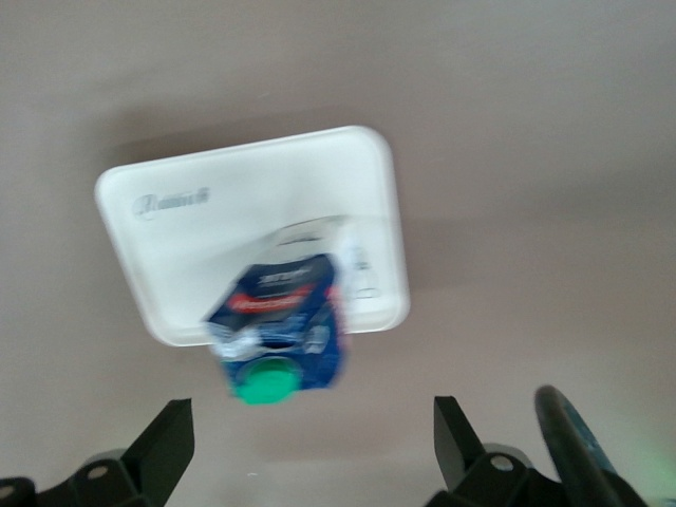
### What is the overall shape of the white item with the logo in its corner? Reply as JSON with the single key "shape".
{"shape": "rounded rectangle"}

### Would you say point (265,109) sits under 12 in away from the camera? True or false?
False.

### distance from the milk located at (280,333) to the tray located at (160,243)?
11.1 in.

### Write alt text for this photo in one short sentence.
A blurry blue carton with a green cap sits over a white tray, with black gripper fingers at the bottom edge.

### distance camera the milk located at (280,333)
9.0 in.

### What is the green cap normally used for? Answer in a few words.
Closing the carton

